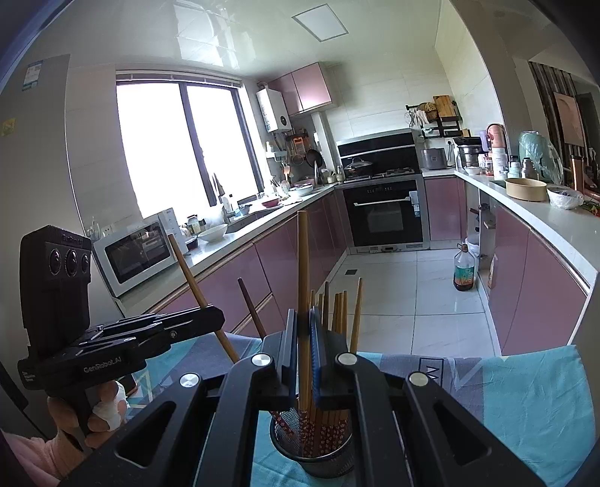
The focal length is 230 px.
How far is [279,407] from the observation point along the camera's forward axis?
0.068 meters

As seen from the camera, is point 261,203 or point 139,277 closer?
point 139,277

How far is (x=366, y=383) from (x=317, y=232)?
186.9 centimetres

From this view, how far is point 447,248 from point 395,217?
0.650 meters

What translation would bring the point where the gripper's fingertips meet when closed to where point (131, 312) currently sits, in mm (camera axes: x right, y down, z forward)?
(-565, 138, 462)

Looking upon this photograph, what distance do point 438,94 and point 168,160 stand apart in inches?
109.97

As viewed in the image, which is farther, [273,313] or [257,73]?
[257,73]

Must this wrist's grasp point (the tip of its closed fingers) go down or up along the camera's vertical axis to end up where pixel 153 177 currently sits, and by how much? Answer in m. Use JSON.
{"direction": "up", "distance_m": 0.617}

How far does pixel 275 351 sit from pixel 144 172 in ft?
5.533

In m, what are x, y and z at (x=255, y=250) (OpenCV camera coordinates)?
(-0.241, -0.046, 1.189)

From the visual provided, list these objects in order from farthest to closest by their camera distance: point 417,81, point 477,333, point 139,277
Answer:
point 417,81 → point 477,333 → point 139,277

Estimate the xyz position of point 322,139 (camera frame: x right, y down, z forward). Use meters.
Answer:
(0.256, -1.497, 2.587)

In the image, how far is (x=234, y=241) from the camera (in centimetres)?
104.7

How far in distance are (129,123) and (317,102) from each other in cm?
198.5

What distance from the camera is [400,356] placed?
313 millimetres

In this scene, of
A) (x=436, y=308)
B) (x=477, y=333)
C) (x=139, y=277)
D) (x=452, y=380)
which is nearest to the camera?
(x=452, y=380)

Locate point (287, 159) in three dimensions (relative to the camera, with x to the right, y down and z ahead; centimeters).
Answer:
(-16.5, -116.3, 249.1)

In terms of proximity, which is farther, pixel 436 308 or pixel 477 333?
pixel 436 308

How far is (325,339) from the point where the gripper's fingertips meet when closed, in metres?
0.036

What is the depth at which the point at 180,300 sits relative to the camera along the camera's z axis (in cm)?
76.8

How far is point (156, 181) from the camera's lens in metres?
1.324

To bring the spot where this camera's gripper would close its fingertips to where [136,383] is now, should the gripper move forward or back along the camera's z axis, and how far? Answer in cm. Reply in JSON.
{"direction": "forward", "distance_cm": 24.3}

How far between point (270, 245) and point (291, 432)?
1176 mm

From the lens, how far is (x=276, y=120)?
7.203ft

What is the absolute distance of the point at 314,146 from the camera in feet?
8.864

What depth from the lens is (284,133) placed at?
251.2cm

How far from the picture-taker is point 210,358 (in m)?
0.430
